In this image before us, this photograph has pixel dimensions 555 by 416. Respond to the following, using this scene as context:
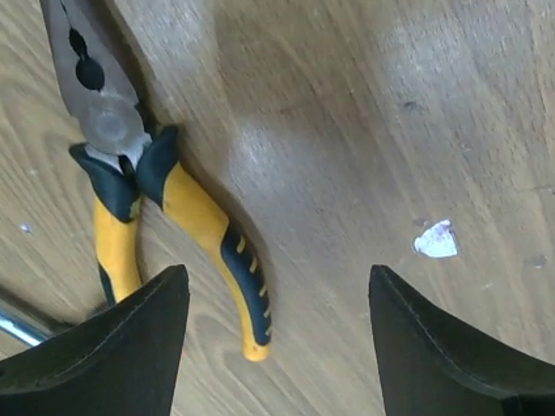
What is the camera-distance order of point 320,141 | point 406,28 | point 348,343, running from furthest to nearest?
point 348,343
point 320,141
point 406,28

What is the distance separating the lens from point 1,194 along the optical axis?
0.178m

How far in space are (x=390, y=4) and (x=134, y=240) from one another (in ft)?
0.357

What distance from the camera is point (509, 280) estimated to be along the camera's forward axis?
0.187 m

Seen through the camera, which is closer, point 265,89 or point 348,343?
point 265,89

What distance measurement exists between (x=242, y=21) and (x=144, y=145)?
1.79 inches

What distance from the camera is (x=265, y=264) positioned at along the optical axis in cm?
18.9

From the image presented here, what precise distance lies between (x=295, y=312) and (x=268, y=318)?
0.019 m

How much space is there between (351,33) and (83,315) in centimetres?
15.1

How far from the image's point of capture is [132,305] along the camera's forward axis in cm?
11.1

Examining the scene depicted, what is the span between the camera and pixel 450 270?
0.186m

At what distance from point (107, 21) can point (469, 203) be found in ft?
0.408

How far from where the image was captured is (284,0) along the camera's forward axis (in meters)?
0.138

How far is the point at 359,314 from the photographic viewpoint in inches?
7.90

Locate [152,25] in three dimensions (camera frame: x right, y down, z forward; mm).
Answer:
(-35, -51, 144)

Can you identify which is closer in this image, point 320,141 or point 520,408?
point 520,408

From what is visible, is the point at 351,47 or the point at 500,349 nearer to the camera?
the point at 500,349

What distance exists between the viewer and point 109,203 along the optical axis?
0.161 meters

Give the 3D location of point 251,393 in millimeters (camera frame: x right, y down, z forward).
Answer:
(-11, 83, 231)

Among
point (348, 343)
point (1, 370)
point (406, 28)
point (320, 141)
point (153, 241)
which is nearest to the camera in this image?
point (1, 370)

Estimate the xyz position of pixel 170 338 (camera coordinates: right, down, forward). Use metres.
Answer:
(-0.026, 0.032, 0.129)

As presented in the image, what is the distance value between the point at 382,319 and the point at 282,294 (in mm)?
77

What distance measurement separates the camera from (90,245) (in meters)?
0.189
